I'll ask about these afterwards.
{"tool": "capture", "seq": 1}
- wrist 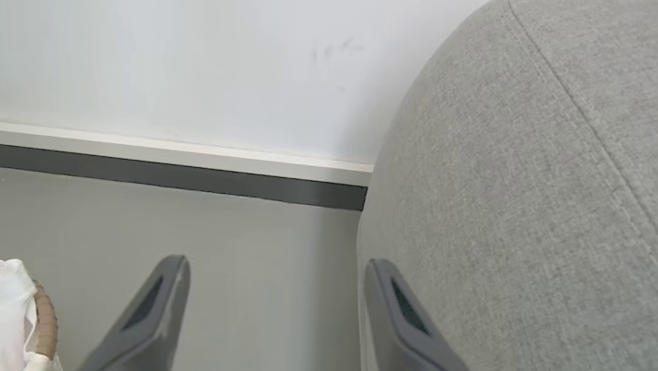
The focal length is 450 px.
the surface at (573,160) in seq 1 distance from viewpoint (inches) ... 6.7
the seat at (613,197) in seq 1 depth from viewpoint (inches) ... 6.0
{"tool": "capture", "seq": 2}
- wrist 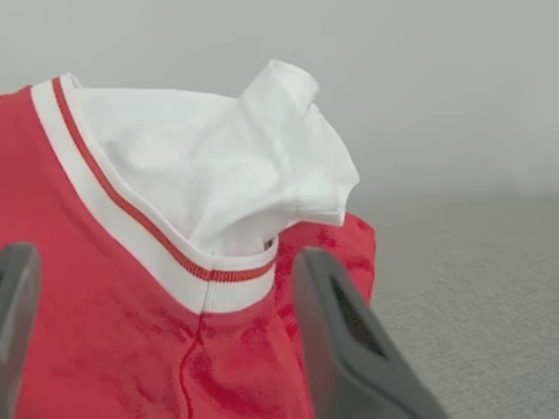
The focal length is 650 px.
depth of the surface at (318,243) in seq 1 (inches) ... 21.4
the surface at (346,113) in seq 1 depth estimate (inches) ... 20.0
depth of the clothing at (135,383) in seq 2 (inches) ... 7.4
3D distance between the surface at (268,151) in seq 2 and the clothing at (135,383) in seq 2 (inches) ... 3.2
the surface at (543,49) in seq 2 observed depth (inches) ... 30.6
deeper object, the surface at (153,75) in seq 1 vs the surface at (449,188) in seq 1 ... surface at (153,75) in seq 1
